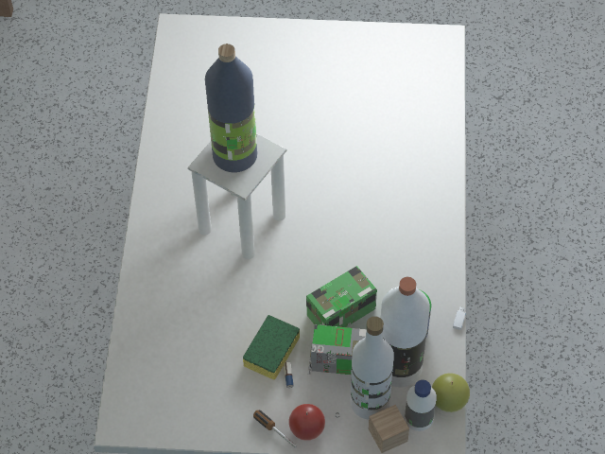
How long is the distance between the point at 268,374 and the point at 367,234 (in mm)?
389

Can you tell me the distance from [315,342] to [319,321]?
0.263ft

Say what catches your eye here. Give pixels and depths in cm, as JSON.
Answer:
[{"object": "block", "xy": [388, 428], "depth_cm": 270.0}]

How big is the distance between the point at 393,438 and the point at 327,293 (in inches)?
12.59

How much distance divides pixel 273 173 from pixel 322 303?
0.917 feet

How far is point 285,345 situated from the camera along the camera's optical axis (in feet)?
9.258

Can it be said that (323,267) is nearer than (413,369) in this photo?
No

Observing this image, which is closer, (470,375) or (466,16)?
(470,375)

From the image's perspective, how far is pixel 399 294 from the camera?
2.592 metres

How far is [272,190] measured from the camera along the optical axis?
2.946 meters

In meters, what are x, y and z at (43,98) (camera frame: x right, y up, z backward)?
(-0.743, 0.368, -4.178)

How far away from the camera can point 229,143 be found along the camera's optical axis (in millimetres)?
2740

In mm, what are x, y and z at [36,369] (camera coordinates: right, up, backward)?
(-676, -362, -3692)

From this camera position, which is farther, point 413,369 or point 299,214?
point 299,214

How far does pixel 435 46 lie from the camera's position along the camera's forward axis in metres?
3.286

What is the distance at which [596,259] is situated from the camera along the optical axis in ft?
12.661

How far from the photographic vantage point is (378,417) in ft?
8.902

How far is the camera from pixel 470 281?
3.825m
